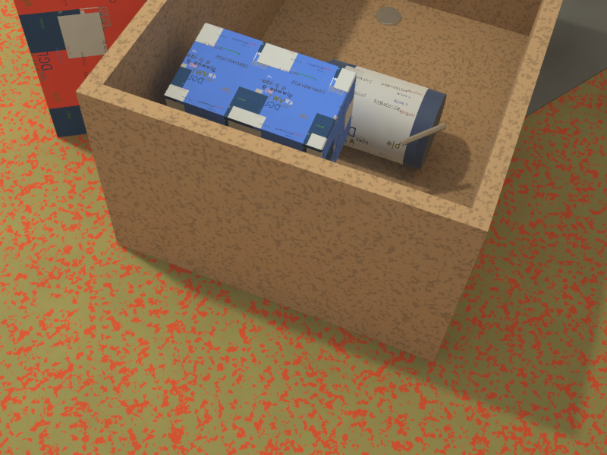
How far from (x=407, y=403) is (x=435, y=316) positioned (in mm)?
74

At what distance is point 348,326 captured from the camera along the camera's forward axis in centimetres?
59.0

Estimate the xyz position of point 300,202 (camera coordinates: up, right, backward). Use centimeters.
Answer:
(1.5, -0.2, -48.9)

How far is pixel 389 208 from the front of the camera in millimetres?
460

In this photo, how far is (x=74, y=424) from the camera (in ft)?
1.793

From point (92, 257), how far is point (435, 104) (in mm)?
295

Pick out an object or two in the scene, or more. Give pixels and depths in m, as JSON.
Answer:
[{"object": "box", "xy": [265, 92], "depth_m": 0.542}]

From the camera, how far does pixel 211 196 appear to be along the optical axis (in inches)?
20.57

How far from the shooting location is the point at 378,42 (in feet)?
2.510

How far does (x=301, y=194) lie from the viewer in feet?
1.581

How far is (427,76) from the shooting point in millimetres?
742

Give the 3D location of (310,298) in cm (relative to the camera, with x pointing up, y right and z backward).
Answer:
(-5.1, 0.5, -57.8)

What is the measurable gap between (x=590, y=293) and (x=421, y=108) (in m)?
0.196

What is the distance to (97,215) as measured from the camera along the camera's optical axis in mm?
644

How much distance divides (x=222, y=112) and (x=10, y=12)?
1.172 ft

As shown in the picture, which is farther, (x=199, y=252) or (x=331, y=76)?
(x=199, y=252)

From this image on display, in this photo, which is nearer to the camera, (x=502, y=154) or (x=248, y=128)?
(x=502, y=154)

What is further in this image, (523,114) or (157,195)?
(157,195)
